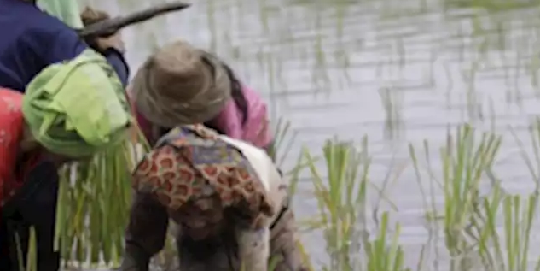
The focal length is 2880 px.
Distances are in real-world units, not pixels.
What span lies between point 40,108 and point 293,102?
711cm

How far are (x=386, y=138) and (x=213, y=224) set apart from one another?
4.86 meters

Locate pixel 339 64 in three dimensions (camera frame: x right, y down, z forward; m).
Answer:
(0.37, -0.38, 15.37)

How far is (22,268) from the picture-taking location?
24.3ft

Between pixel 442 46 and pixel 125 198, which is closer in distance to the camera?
pixel 125 198

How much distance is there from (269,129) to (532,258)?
89cm

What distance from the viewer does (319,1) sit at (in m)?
20.5

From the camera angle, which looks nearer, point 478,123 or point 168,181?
point 168,181

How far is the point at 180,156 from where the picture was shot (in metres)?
6.99

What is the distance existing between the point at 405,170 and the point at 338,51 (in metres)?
5.08

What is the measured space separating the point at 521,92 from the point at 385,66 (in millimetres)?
2159

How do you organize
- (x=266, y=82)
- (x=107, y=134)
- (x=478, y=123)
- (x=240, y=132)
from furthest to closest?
1. (x=266, y=82)
2. (x=478, y=123)
3. (x=240, y=132)
4. (x=107, y=134)

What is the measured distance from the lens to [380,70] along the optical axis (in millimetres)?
15009

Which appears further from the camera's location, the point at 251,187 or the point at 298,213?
the point at 298,213

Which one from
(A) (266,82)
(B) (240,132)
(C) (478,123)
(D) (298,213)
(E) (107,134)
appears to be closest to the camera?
(E) (107,134)

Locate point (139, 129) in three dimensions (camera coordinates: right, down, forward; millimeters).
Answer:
(-387, -18, 8533)

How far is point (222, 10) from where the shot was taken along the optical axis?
65.7ft

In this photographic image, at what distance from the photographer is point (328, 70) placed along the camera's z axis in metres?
15.2

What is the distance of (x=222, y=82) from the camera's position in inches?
303

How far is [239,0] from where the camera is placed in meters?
21.0

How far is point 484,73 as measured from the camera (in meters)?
14.3

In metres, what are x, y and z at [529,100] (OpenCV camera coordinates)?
(1.15, -0.16, 12.84)

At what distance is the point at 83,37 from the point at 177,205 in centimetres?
159
